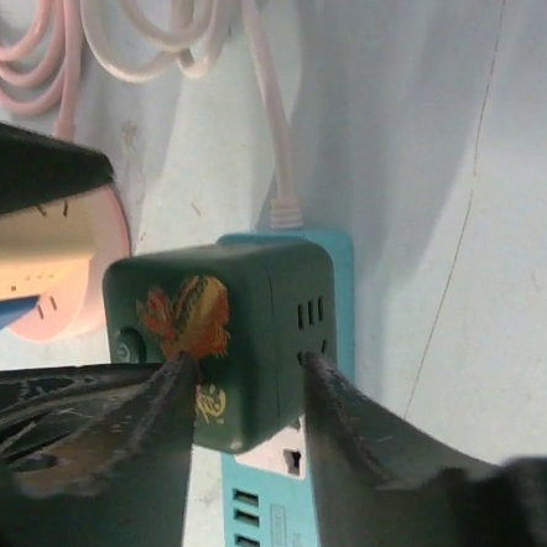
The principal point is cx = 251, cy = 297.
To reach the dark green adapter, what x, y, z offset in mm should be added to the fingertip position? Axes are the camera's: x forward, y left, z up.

(-10, 5, 16)

